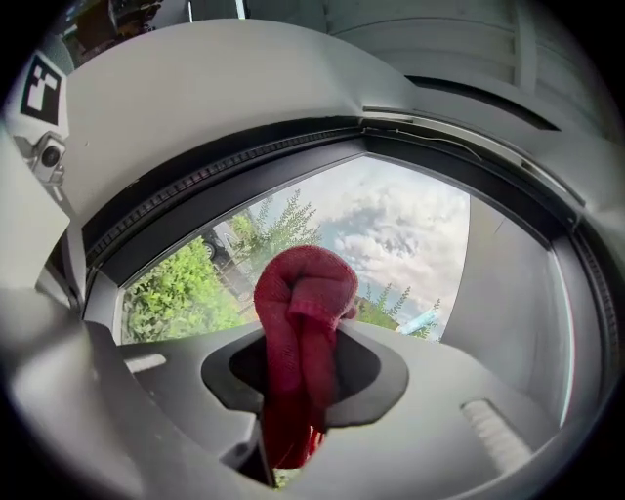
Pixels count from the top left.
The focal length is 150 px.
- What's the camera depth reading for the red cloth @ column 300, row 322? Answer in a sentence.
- The depth is 77 millimeters.
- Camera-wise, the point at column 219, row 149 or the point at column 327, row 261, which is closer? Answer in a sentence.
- That's the point at column 327, row 261.
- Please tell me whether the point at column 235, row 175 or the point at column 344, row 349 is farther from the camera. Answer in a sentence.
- The more distant is the point at column 235, row 175.
